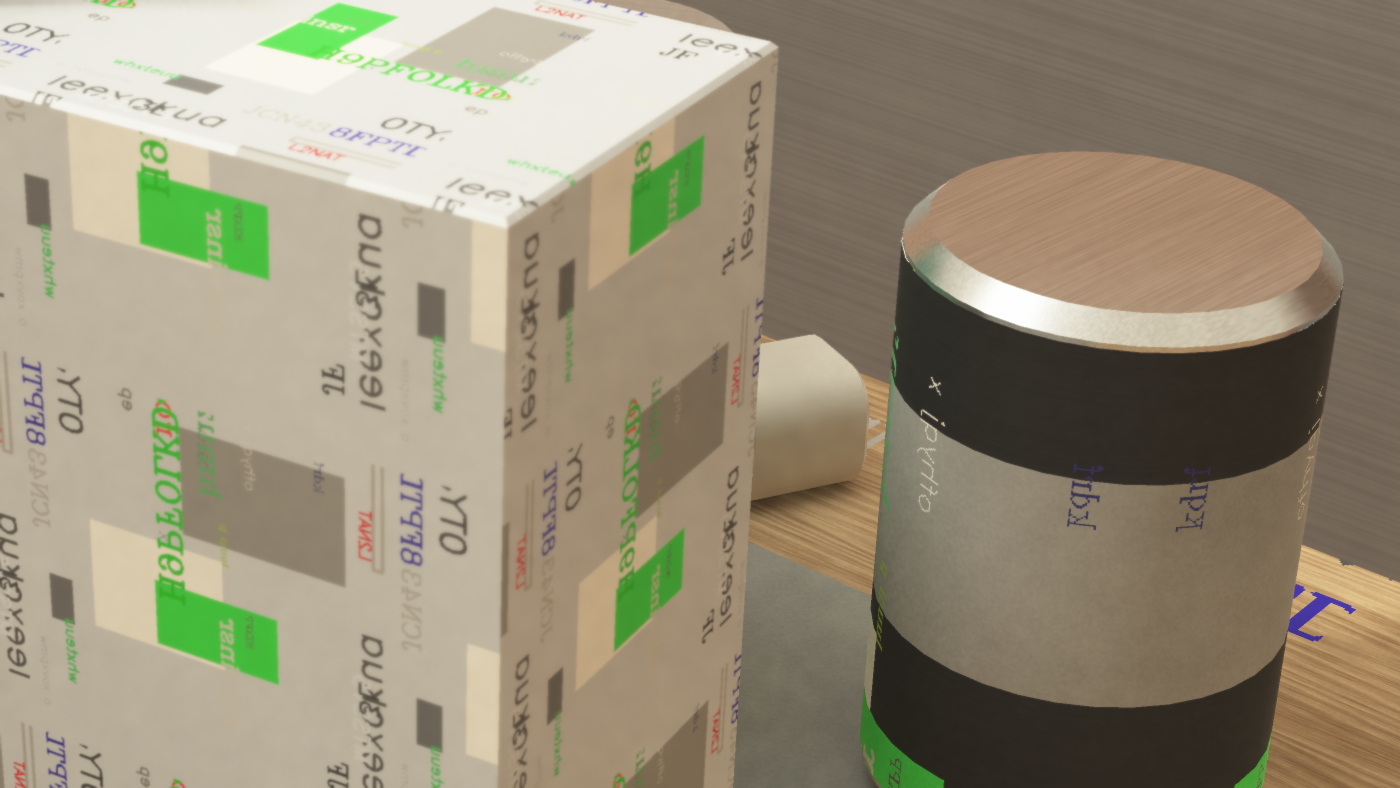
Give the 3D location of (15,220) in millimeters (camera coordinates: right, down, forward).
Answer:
(-84, -21, 365)

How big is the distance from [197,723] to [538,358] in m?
0.077

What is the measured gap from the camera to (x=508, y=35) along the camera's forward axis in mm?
381

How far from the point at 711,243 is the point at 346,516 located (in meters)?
0.060

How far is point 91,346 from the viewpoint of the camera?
0.367 metres

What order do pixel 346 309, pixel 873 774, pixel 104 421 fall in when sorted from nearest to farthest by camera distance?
pixel 346 309 < pixel 104 421 < pixel 873 774

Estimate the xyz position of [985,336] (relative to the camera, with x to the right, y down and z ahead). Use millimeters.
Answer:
(46, -9, 479)

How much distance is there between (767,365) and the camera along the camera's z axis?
24.88 inches

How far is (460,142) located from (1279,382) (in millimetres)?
182

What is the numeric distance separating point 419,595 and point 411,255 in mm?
45

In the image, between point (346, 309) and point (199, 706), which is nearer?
point (346, 309)

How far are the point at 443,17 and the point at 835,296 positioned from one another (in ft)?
1.889

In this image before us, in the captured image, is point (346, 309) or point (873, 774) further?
point (873, 774)

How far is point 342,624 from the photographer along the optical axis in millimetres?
366

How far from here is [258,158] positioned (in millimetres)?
343

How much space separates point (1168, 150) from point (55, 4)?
52.2cm

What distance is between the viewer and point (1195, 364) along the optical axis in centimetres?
47.2

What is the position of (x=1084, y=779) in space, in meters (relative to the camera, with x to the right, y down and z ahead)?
(0.065, 0.066, 0.507)

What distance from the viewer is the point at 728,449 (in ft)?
1.322

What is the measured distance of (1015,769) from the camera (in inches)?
20.05

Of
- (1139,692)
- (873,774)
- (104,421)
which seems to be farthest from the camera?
(873,774)

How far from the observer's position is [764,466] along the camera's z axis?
24.60 inches
